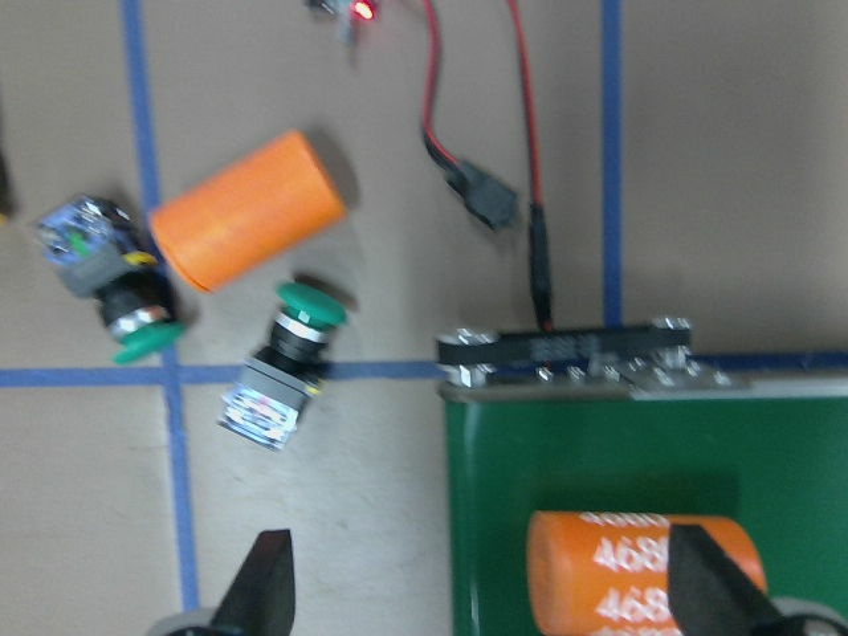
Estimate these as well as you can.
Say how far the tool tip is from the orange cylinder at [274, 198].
about 182 mm
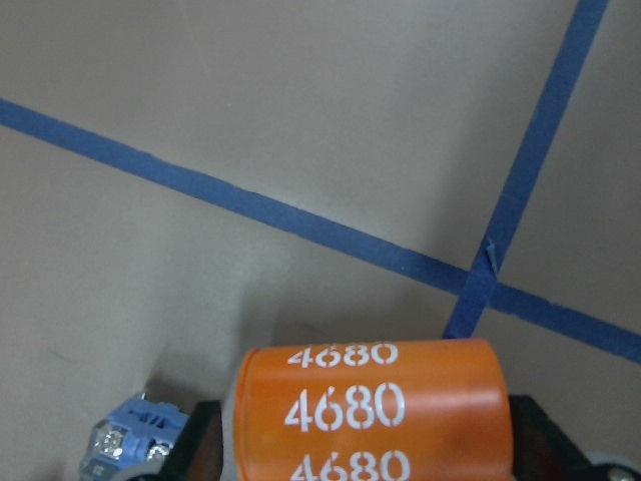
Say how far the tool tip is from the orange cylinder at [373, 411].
about 33 mm
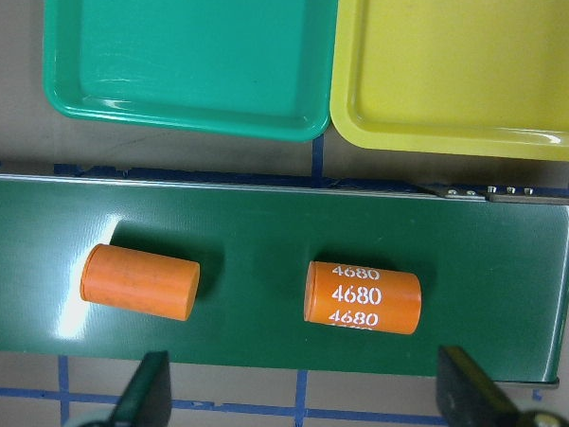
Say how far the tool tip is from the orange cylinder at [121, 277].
about 202 mm
